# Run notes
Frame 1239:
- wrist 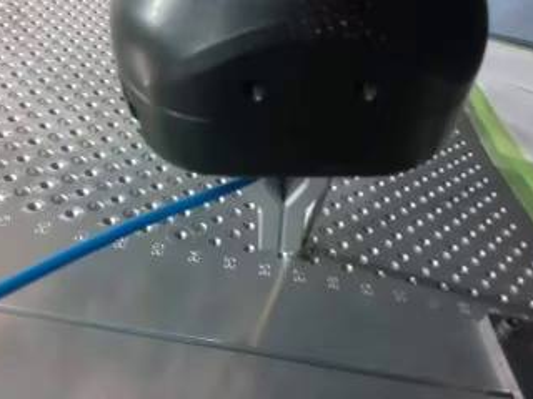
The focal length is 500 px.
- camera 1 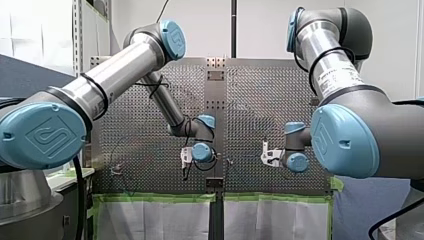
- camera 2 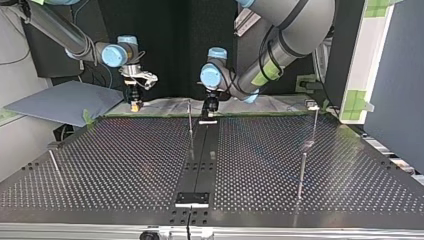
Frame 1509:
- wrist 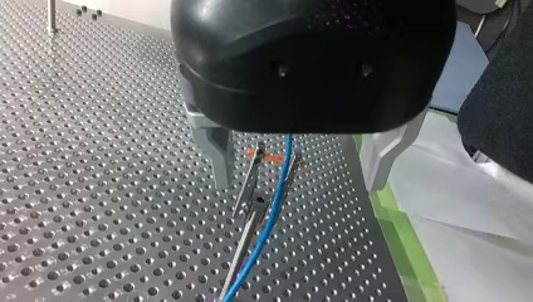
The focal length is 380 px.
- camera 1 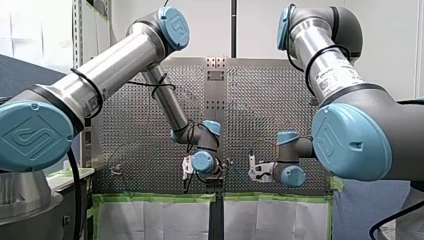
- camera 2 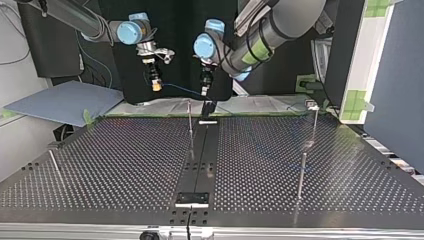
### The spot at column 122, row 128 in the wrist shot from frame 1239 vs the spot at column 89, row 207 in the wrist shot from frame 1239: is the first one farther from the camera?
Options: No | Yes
Yes

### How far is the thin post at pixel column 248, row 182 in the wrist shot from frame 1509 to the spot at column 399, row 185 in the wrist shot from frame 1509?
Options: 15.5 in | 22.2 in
15.5 in

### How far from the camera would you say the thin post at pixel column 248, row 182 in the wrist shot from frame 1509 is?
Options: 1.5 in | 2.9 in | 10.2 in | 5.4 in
10.2 in

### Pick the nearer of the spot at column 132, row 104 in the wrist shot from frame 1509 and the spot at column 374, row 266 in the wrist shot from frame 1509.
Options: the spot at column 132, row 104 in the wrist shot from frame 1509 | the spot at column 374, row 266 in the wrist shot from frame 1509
the spot at column 374, row 266 in the wrist shot from frame 1509

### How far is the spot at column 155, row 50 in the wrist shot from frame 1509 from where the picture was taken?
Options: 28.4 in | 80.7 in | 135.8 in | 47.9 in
28.4 in

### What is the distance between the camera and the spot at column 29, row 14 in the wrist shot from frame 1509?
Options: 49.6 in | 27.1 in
27.1 in

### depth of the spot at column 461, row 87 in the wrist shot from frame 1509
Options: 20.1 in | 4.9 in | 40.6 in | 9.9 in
40.6 in

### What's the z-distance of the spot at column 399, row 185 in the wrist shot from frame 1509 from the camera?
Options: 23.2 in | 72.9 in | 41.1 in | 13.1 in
23.2 in

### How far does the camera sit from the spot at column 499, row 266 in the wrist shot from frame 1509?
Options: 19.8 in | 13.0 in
19.8 in

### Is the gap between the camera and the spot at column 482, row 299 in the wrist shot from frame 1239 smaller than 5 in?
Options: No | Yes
No

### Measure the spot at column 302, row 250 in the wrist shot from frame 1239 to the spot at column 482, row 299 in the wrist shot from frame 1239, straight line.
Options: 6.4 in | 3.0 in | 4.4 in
4.4 in

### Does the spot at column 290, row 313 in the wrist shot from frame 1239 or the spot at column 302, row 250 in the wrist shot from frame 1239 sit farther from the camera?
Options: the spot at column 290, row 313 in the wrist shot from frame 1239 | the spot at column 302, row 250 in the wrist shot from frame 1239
the spot at column 302, row 250 in the wrist shot from frame 1239

